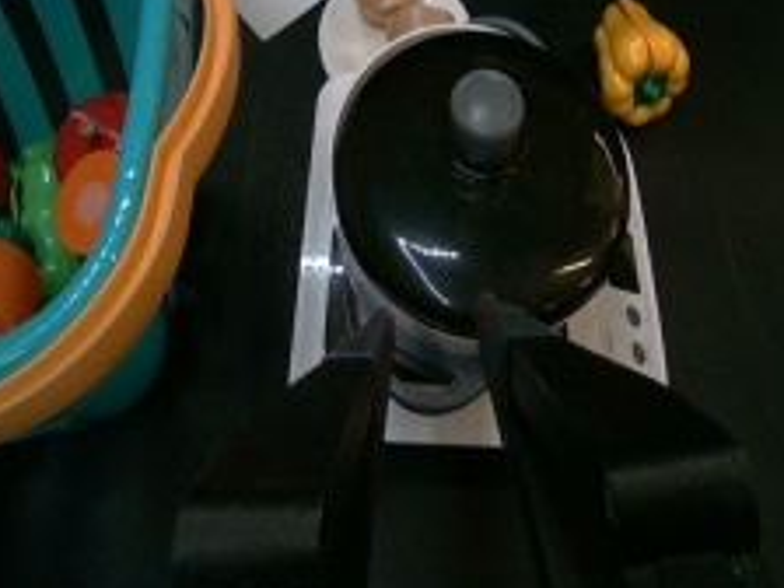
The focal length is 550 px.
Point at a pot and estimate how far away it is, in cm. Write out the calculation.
Pixel: (470, 162)
Endpoints: (349, 253), (624, 150)
Size in pixels = √((624 − 349)² + (253 − 150)²) = 294 px
Physical size ≈ 11.1 cm
Distance = focal length × physical size / size in pixels = 550 × 11.1 / 294 = 20.8 cm
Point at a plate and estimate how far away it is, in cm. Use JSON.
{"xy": [348, 43], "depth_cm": 35.5}
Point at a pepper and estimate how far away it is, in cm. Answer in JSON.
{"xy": [642, 64], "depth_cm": 32.3}
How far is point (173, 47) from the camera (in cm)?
18.9
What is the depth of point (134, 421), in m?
0.265
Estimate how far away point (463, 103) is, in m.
0.197
